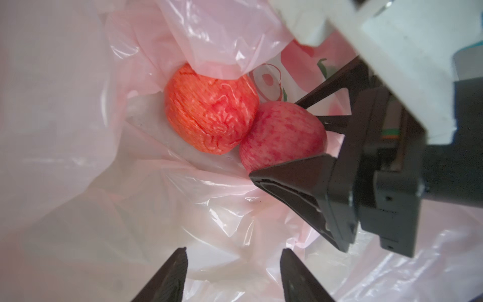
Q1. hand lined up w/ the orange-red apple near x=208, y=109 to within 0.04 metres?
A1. no

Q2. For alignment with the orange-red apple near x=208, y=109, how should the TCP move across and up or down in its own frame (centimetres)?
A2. 1.8 centimetres left; 6.4 centimetres up

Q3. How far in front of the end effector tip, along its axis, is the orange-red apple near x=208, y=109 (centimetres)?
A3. 4.9 centimetres

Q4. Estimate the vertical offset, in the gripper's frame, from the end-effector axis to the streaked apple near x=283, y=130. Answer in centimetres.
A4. 4.8 centimetres up

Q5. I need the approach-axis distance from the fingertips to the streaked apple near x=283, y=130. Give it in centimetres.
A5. 5.7 centimetres

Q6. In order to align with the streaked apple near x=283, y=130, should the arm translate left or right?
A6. right

